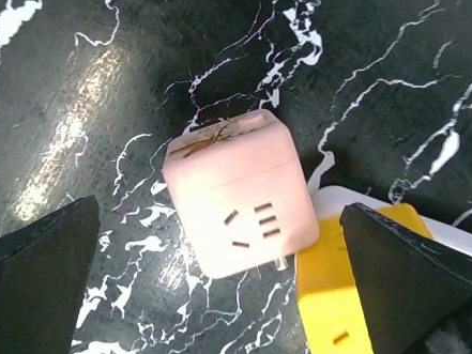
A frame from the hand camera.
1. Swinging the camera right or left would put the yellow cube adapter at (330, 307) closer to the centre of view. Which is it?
Right
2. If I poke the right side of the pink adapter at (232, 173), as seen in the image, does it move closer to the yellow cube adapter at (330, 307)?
No
